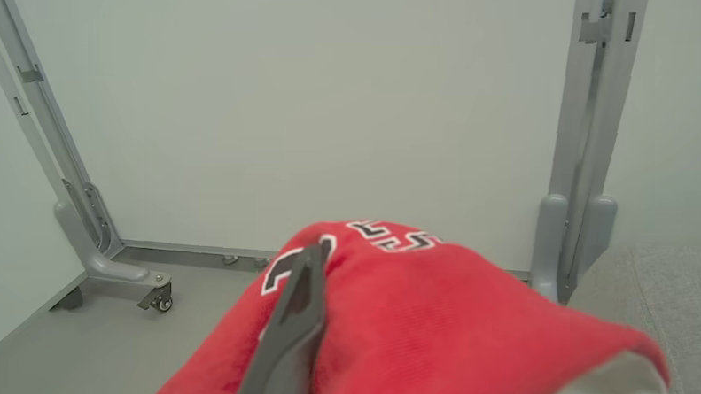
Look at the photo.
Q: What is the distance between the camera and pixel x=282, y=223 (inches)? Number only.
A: 34.7
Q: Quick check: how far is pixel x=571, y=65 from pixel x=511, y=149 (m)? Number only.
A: 0.139
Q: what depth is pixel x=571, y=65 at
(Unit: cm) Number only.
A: 62.8
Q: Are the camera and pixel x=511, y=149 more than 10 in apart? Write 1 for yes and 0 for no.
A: 1
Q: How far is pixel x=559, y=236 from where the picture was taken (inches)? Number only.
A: 28.8
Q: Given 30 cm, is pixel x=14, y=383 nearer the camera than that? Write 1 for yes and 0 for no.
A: 0
